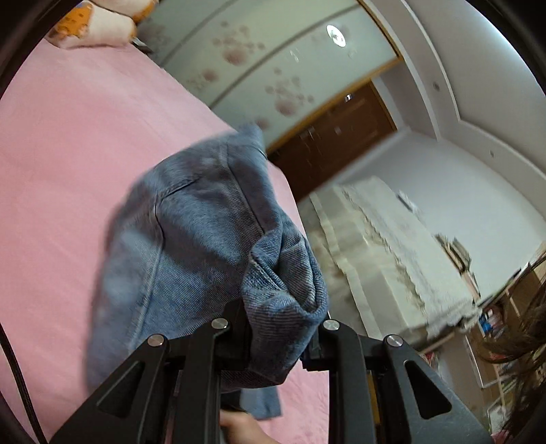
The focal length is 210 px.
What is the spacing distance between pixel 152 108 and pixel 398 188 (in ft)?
7.603

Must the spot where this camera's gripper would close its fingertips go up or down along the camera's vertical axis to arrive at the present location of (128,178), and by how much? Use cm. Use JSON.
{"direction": "up", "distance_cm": 13.8}

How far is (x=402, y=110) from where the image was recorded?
215.5 cm

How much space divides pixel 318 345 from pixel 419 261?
1390 mm

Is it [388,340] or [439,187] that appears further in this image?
[439,187]

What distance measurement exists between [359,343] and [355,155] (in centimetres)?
314.0

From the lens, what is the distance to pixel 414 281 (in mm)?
1012

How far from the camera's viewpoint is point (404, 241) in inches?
49.36

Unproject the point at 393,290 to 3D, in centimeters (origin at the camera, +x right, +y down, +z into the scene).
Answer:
(69.6, 33.5, 102.4)

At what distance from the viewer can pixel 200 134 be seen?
764mm

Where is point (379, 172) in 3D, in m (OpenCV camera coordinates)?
(1.384, -0.761, 2.383)

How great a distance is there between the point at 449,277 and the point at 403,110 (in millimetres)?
2412

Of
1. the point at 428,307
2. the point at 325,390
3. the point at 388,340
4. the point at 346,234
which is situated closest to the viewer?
the point at 388,340

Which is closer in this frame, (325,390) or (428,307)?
(325,390)

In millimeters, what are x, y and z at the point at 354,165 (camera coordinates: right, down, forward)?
(1210, -960, 2811)

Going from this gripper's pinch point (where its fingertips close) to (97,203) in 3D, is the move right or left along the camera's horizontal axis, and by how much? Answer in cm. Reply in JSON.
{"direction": "left", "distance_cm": 27.6}

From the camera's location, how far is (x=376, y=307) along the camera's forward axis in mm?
1025

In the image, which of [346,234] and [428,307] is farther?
[346,234]

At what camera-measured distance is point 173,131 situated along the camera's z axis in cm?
59.2

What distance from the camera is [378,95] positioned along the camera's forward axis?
6.834ft

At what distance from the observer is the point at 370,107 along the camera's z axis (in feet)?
7.325

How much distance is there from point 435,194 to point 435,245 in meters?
0.760

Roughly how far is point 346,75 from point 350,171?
4.951 ft

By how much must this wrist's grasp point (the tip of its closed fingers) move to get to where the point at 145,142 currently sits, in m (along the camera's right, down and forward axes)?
(-0.326, -0.265, 0.306)

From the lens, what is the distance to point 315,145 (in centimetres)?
260.3

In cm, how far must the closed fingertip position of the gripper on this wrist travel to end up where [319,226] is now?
160.6

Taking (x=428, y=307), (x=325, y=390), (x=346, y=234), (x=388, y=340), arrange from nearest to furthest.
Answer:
(x=388, y=340) < (x=325, y=390) < (x=428, y=307) < (x=346, y=234)
